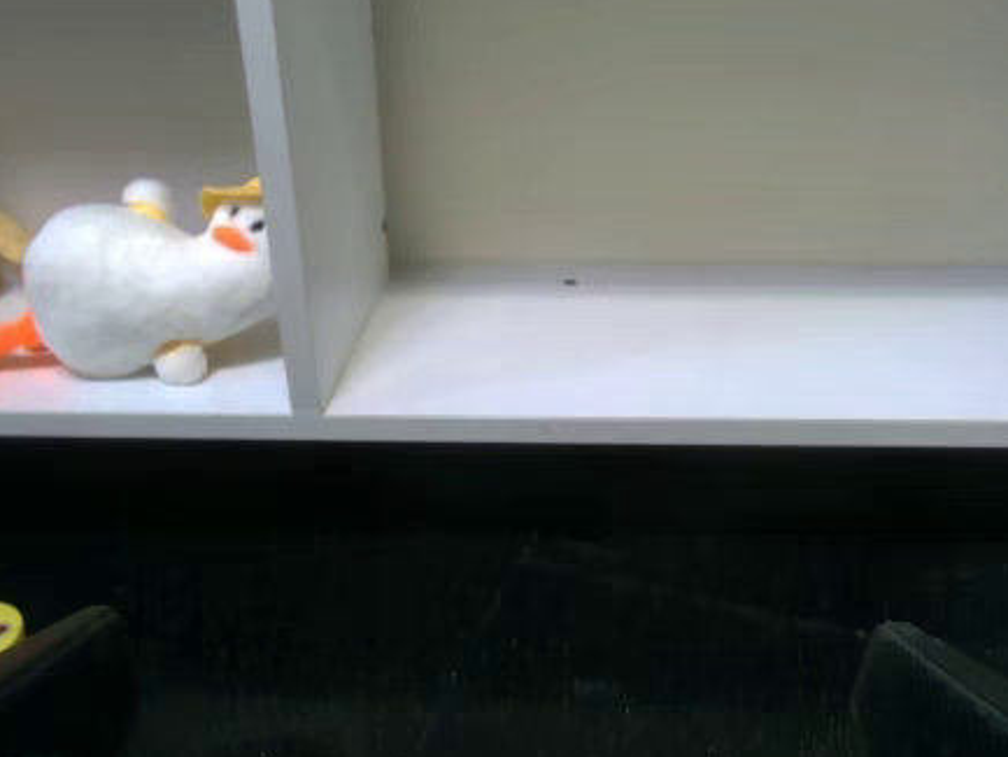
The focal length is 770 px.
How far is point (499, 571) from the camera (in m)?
0.351
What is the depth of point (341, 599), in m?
0.339
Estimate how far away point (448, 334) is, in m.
0.388
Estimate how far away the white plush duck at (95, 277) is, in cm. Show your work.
Physical size ~ 7.6 cm
Endpoints: (94, 206), (97, 376)
Size in pixels = sqrt((97 - 94)**2 + (376 - 206)**2) = 170 px
Distance = focal length * physical size / size in pixels = 770 * 7.6 / 170 = 34.4 cm
